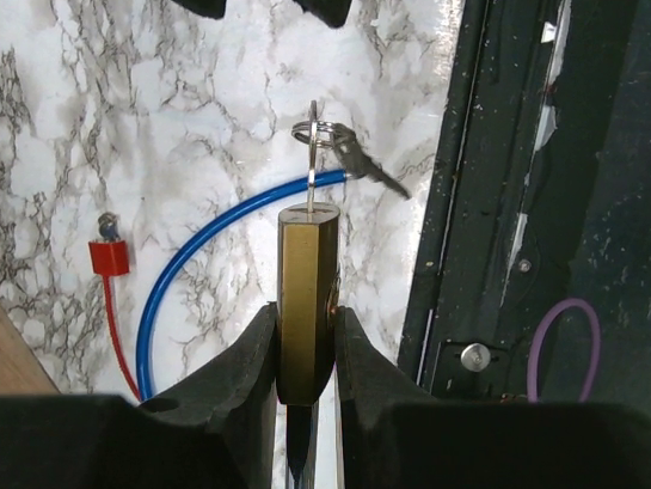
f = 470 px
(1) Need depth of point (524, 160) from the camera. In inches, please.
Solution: Approximately 16.7 in
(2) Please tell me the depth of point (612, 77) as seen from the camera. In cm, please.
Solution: Approximately 40.9 cm
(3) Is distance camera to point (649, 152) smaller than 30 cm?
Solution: No
